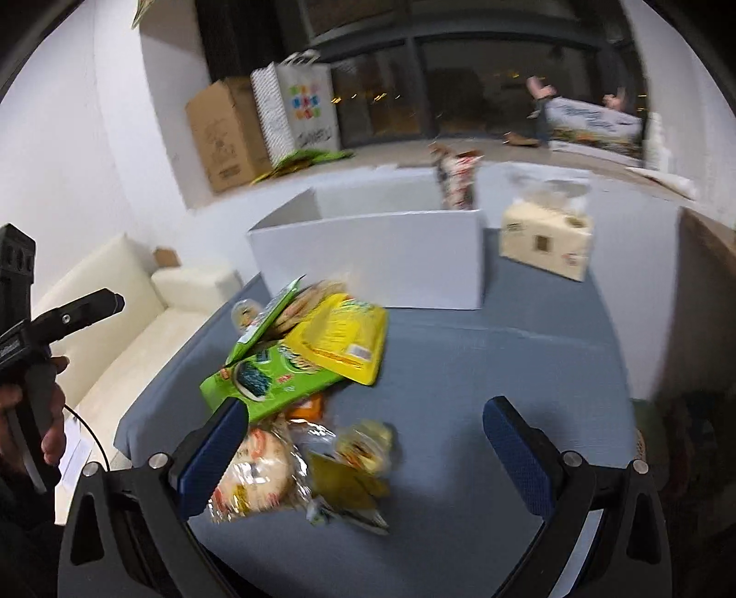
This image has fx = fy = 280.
<question>The spot at 430,177 or the tissue pack at 548,239, farther from camera?</question>
<answer>the spot at 430,177</answer>
<question>Quick check: how far is the seaweed pack at 276,382 from the cracker pack at 256,477 in centimeters? No need to be exact.</question>
<answer>9 cm</answer>
<question>Does the gap between the lens and the spot at 286,305 exceed 20 cm?</question>
<answer>yes</answer>
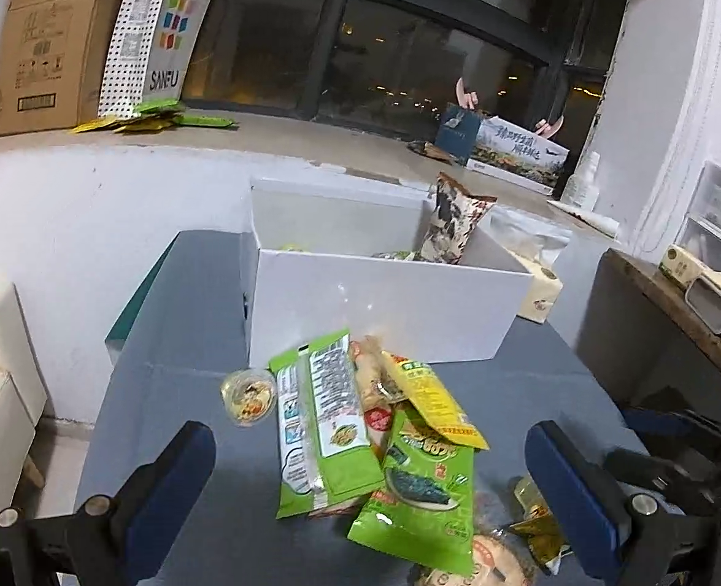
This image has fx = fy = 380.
<question>The patterned bag at 453,222 or the spot at 562,95, farther from camera?</question>
<answer>the spot at 562,95</answer>
<question>Quick check: how far is the white box at 380,301 from the patterned bag at 453,222 in centimeters? No need to be exact.</question>
<answer>19 cm</answer>
<question>Does the gap between the lens and the white box at 380,301 exceed 80 cm?</question>
<answer>no</answer>
